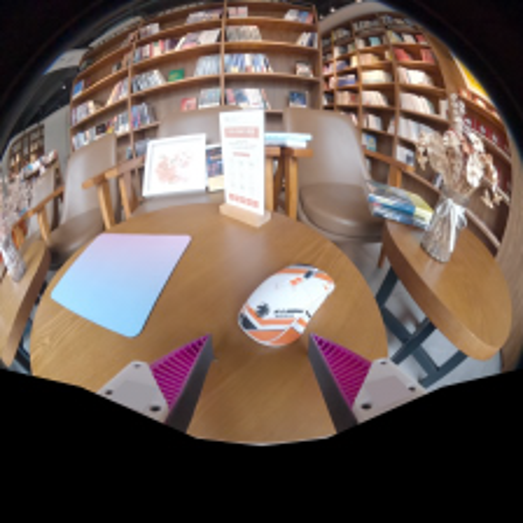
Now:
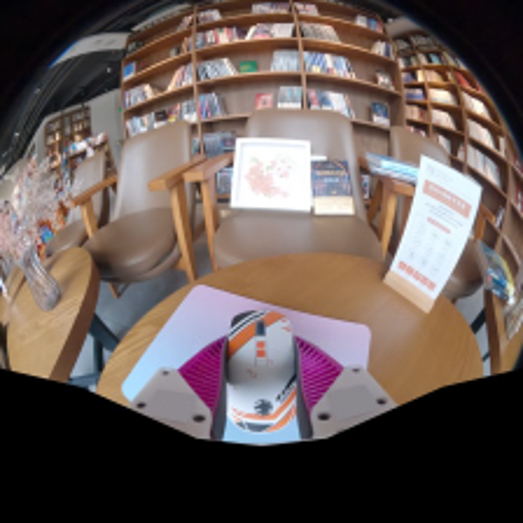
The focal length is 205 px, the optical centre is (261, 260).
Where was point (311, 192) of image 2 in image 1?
[206, 174]
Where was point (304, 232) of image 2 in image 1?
[194, 204]
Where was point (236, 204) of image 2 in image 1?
[148, 192]
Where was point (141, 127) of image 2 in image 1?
[84, 141]
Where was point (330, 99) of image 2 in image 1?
[246, 95]
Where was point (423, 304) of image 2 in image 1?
[252, 220]
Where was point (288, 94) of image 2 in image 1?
[207, 96]
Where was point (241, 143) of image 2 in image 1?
[152, 144]
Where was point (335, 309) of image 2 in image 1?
[173, 231]
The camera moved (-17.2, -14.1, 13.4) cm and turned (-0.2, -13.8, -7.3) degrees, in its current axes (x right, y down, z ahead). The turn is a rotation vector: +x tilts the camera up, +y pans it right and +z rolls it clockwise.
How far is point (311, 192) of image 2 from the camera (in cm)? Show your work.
In image 1: (206, 174)
Lens distortion: too large to triangulate
Depth by eye ≈ 70.0 cm
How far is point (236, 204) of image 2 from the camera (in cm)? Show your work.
In image 1: (148, 192)
Lens distortion: too large to triangulate
Depth by eye ≈ 70.8 cm
